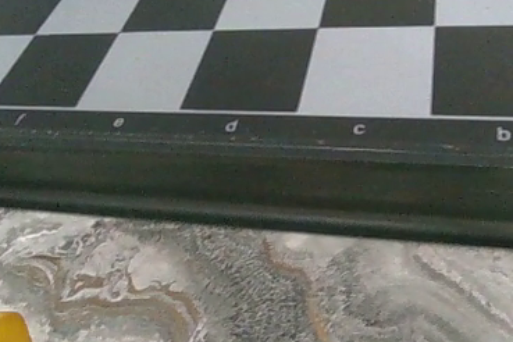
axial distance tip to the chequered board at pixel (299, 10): 5.2 in
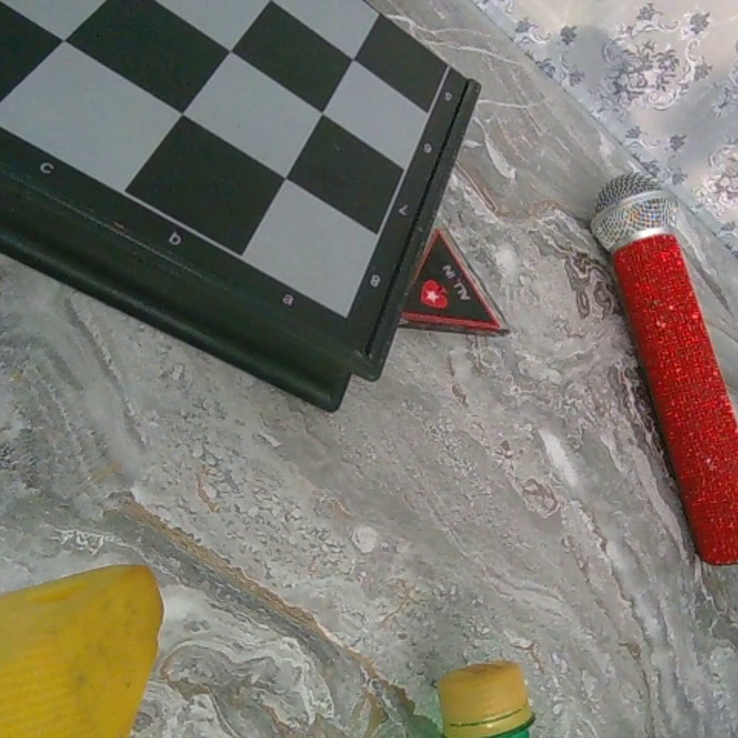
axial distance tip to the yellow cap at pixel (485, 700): 2.5 in
